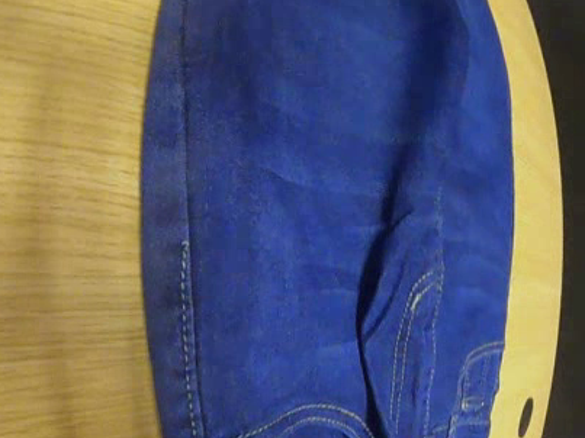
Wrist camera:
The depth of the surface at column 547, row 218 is 50.0 centimeters.
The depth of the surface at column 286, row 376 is 16.0 centimeters.
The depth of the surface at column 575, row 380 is 52.3 centimeters.
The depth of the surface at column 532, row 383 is 45.1 centimeters.
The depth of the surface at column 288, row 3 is 18.0 centimeters.
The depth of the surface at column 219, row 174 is 14.8 centimeters.
